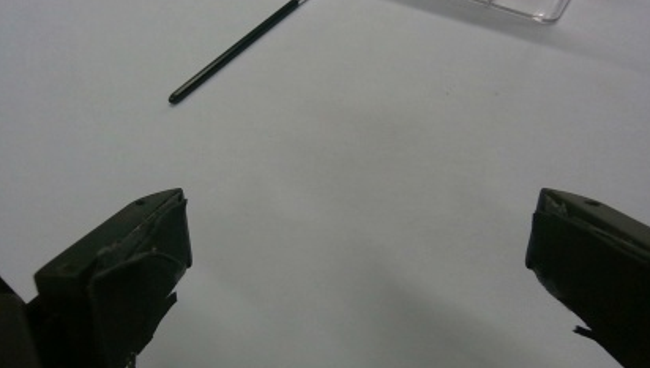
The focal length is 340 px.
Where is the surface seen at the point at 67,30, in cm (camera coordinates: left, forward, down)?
(19.2, 25.3, -11.4)

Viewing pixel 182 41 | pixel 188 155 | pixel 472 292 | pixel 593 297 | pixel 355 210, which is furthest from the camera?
pixel 182 41

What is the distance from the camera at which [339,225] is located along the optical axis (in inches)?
6.27

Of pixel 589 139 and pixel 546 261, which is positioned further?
pixel 589 139

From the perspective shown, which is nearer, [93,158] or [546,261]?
[546,261]

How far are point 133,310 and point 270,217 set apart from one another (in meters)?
0.099

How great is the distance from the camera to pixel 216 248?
158mm

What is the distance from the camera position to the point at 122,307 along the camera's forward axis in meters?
0.063

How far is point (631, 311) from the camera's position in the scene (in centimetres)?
6.3

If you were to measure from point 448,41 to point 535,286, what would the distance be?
5.95 inches

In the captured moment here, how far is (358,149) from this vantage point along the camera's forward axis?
0.588 ft

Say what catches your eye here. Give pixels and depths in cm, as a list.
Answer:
- pen (234,46): 22.3 cm

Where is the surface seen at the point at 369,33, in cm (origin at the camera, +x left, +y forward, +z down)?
(-2.9, 22.4, -9.8)

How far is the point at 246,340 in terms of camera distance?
0.138 meters

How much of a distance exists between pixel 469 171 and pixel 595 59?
11.4 cm

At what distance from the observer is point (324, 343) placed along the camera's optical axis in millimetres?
135

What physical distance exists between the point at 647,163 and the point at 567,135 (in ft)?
0.118

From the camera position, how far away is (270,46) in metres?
0.224
